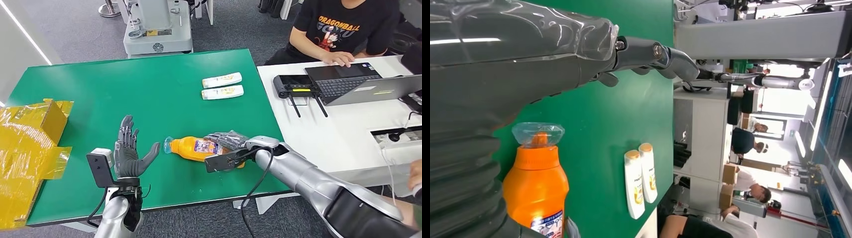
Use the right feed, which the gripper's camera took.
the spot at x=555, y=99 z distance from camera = 30.8cm
